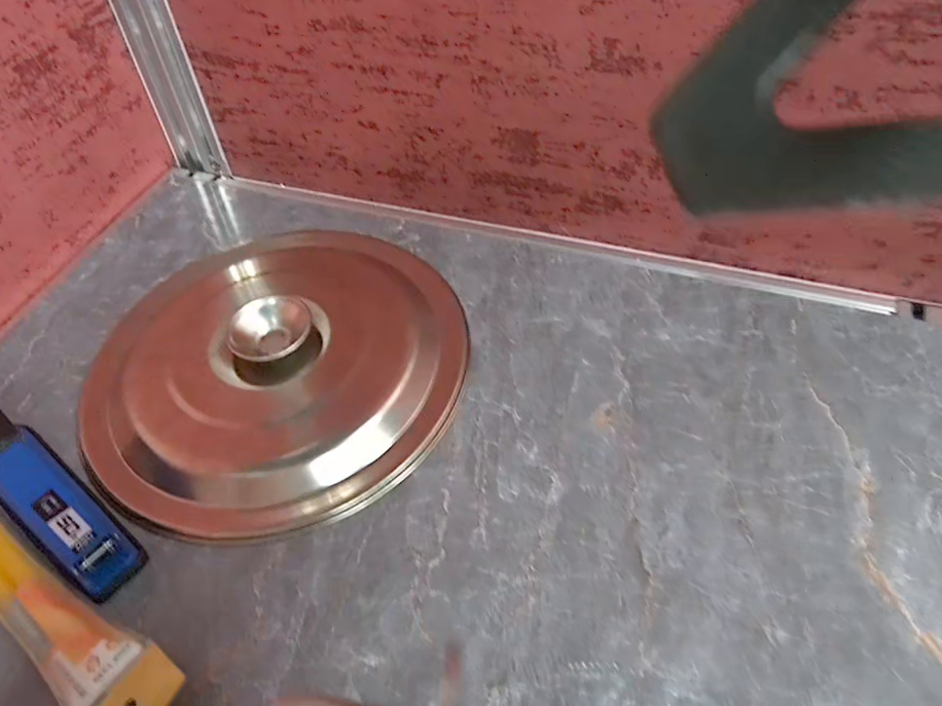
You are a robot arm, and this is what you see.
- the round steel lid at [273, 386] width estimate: 0.261 m
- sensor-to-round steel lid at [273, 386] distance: 0.446 m
